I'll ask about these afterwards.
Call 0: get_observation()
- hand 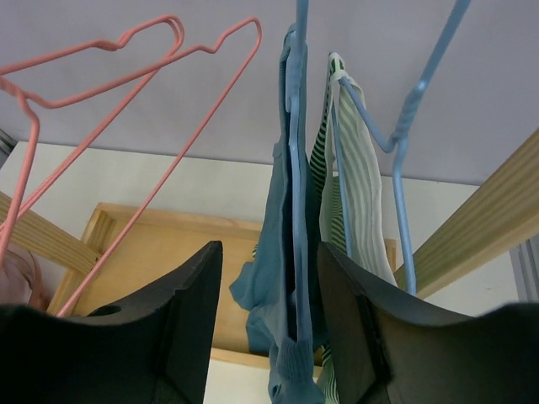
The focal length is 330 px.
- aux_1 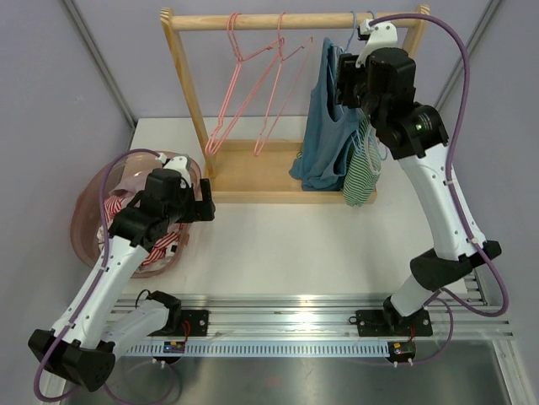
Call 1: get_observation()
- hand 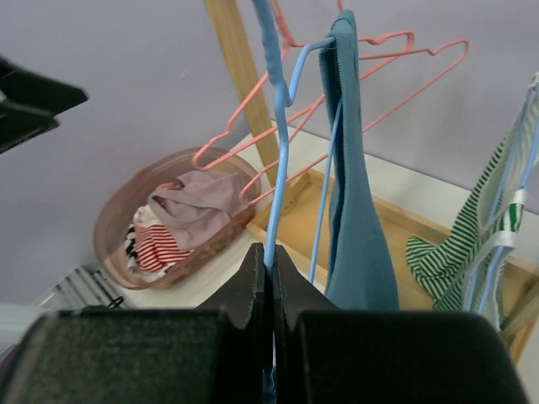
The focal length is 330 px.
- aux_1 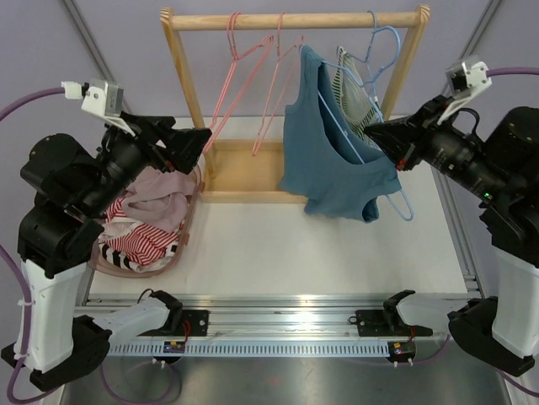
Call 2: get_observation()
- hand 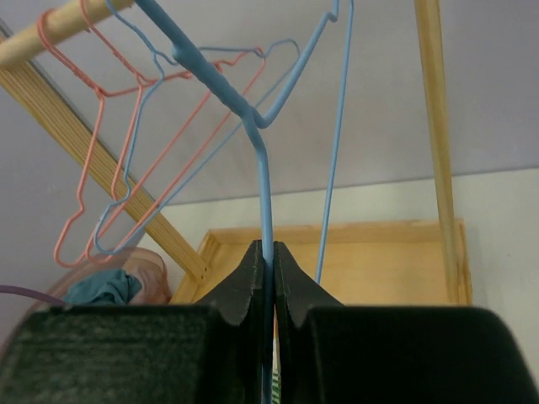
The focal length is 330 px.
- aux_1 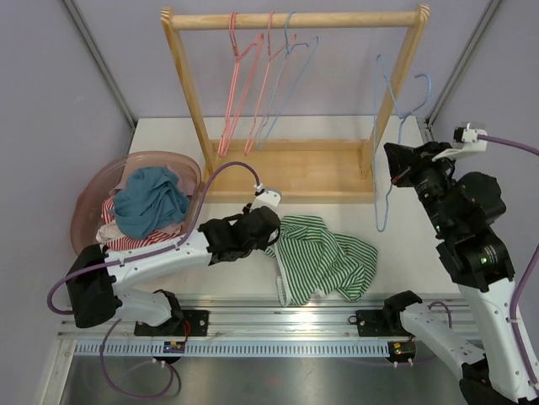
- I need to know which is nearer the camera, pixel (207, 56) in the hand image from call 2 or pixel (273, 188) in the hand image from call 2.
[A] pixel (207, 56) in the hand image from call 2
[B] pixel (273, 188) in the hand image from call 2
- A
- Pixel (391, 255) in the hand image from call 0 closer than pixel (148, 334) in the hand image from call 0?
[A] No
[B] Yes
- A
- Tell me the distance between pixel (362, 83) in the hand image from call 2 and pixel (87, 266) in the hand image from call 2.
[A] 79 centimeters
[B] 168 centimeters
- A
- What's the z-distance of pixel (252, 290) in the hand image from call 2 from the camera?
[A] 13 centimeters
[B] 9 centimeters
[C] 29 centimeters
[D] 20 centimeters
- B
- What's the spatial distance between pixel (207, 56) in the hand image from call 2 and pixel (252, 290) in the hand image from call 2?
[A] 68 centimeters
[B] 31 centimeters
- A
